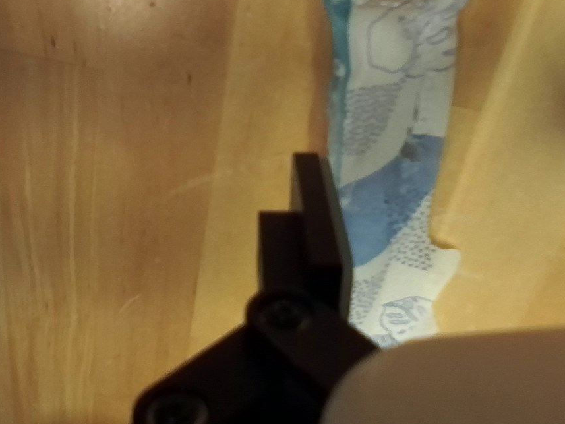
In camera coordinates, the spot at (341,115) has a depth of 0.18 m.
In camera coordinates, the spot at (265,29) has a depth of 0.19 m.
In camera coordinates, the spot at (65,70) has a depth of 0.20 m.
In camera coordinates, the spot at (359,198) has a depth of 0.20 m.
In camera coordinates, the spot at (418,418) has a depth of 0.07 m.
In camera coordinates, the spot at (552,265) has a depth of 0.22 m.
